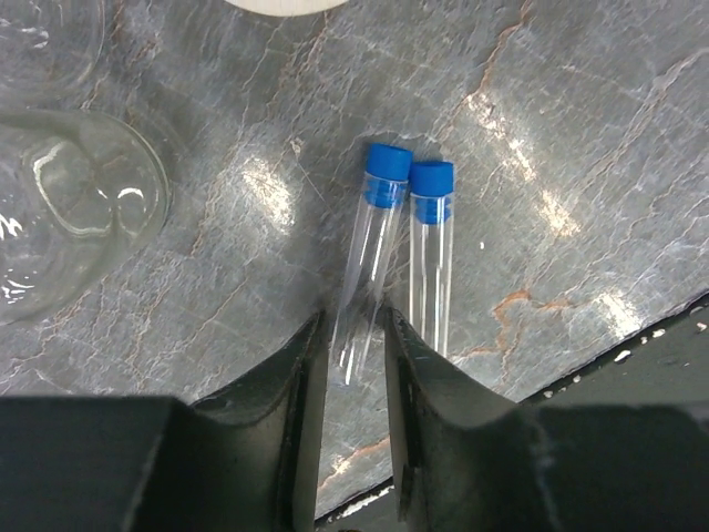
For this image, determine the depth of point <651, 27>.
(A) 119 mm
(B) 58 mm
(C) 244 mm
(A)
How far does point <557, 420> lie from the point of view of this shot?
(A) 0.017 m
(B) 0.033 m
(B)
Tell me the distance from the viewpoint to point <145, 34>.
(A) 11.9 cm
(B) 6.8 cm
(A)
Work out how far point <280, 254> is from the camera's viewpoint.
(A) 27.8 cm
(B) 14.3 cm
(B)
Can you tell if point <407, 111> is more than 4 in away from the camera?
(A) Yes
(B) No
(A)
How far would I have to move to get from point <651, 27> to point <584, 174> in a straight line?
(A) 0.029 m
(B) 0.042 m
(B)
